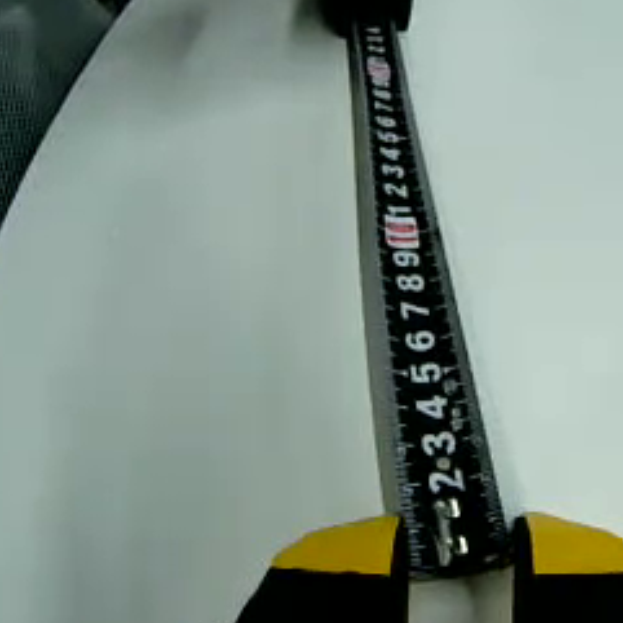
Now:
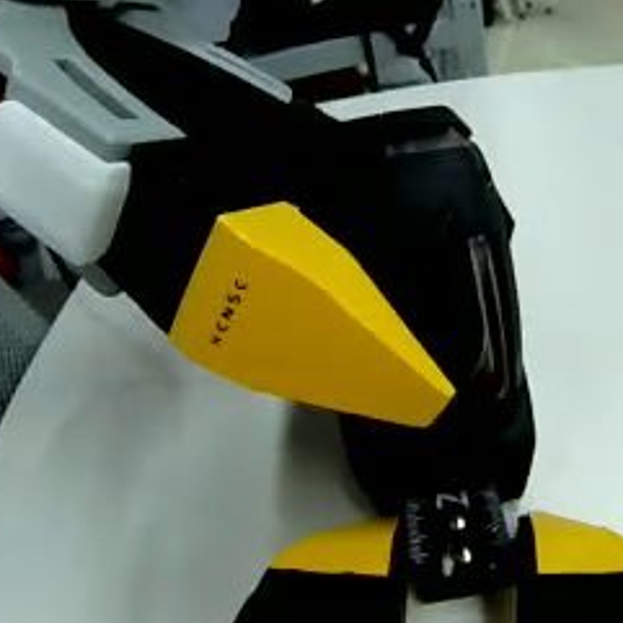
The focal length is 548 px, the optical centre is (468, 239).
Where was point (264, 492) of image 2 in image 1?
[272, 47]
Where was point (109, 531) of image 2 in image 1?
[173, 79]
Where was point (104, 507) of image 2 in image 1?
[169, 72]
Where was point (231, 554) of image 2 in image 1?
[251, 70]
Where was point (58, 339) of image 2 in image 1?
[120, 23]
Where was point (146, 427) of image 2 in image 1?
[195, 39]
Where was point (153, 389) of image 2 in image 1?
[198, 25]
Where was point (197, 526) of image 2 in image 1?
[231, 64]
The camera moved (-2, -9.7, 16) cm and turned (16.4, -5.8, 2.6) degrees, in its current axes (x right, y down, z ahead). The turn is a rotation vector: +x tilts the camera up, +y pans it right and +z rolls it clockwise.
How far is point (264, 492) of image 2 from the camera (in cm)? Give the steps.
Match in image 1: (272, 47)
Lens distortion: too large to triangulate
Depth by eye ≈ 14.9 cm
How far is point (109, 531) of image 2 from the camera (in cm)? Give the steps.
Match in image 1: (173, 79)
Lens distortion: too large to triangulate
Depth by eye ≈ 13.2 cm
